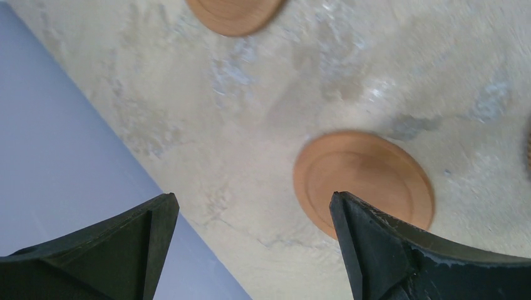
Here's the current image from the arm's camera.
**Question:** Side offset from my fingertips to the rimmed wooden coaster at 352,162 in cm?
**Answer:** 5.9 right

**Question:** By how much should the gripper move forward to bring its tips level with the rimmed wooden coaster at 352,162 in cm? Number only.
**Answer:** 2.5

